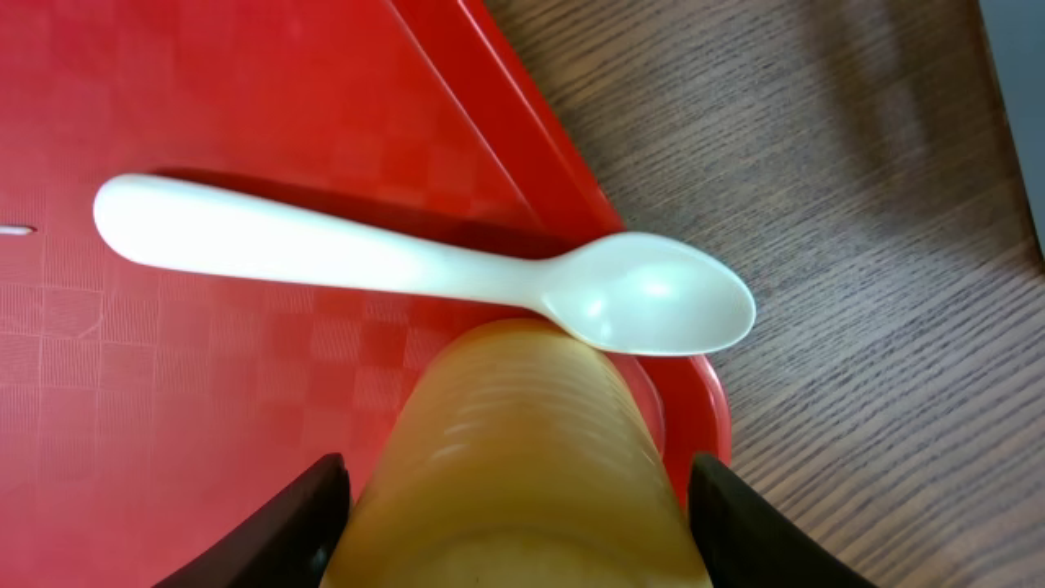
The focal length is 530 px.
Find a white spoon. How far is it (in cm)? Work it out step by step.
Position in the image: (423, 268)
Edge pixels: (98, 230), (755, 307)
Size in pixels = √((755 − 98)² + (307 − 230)²) = 661 px
True size ≈ 17.4 cm
Distance = focal length × true size ÷ size in pixels = 530 × 17.4 ÷ 661 = 14.0 cm
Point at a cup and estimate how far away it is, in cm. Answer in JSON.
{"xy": [523, 466], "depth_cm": 8.5}
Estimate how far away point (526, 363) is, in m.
0.124
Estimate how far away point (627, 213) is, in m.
0.158
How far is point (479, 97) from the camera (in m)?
0.136
